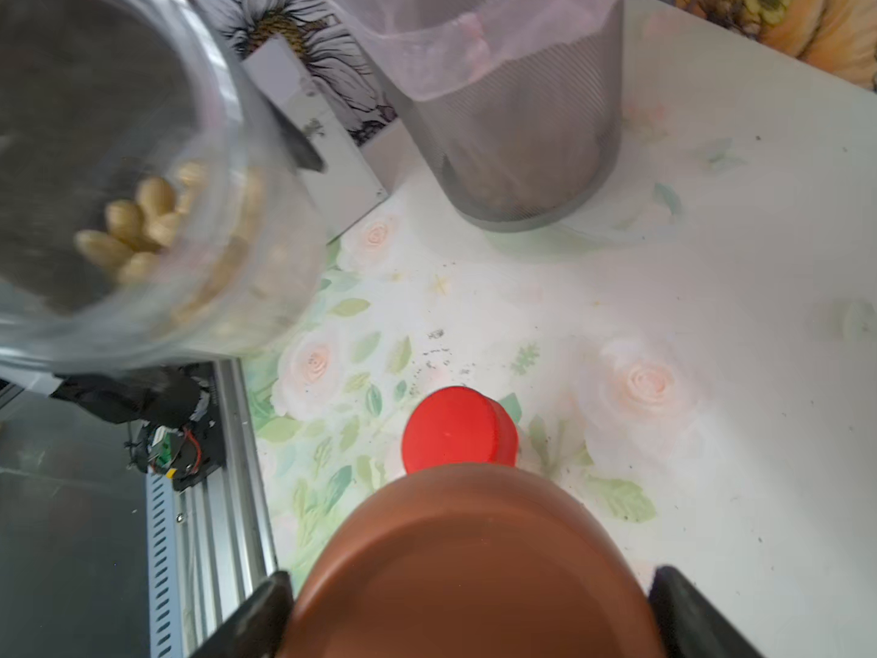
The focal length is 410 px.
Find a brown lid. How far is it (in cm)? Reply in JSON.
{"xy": [471, 591], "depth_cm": 7.6}
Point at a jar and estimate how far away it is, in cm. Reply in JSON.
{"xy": [69, 84], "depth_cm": 13.7}
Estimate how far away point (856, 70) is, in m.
0.394
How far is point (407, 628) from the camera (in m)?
0.076
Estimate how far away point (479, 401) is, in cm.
25.2
